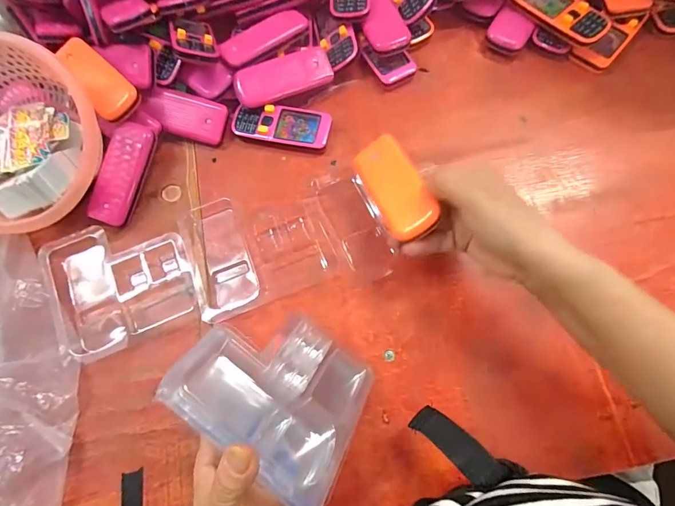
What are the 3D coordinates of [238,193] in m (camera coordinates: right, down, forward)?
(-0.103, -0.062, 0.400)

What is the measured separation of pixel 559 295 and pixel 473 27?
1.163ft

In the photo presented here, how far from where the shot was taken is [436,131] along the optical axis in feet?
1.332

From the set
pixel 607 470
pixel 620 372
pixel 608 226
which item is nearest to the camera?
pixel 620 372

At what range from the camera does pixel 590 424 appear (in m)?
0.325

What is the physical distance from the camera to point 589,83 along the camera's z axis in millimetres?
429

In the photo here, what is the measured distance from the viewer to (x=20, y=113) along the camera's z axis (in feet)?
1.230

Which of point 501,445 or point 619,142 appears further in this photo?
point 619,142

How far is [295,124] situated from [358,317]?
0.215 metres

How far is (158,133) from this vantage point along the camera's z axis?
0.395 m

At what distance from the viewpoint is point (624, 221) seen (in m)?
0.381

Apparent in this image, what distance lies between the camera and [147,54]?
0.393 meters

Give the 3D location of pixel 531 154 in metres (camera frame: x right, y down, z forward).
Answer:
(0.201, -0.102, 0.398)

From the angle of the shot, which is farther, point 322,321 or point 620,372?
point 322,321

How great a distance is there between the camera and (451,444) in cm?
28.0

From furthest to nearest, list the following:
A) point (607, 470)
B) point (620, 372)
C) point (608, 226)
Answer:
point (608, 226), point (607, 470), point (620, 372)

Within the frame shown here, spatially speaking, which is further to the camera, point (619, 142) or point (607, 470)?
point (619, 142)

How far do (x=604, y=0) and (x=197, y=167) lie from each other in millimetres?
476

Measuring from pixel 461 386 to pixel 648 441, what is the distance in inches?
6.13

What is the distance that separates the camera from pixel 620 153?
15.94 inches

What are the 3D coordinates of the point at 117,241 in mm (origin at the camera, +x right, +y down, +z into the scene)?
(-215, -11, 375)

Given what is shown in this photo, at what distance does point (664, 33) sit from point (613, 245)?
266mm

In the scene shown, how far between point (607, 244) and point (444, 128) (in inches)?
7.72
